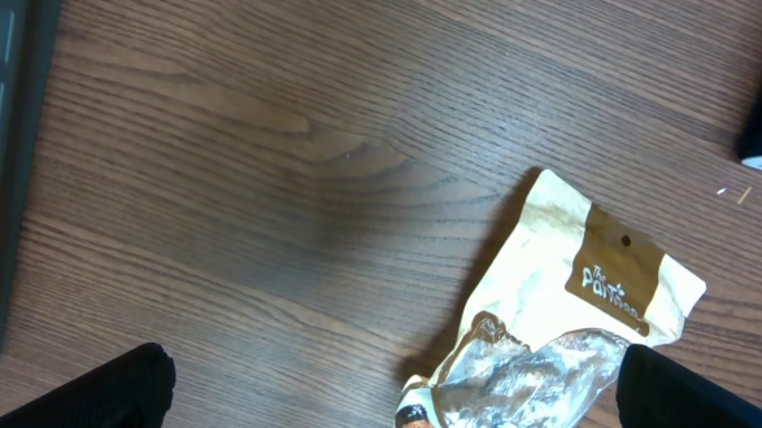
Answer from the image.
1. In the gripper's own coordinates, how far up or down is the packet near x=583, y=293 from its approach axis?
8.7cm down
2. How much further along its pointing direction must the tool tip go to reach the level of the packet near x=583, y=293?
14.7cm
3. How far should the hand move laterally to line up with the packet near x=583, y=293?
12.4cm right
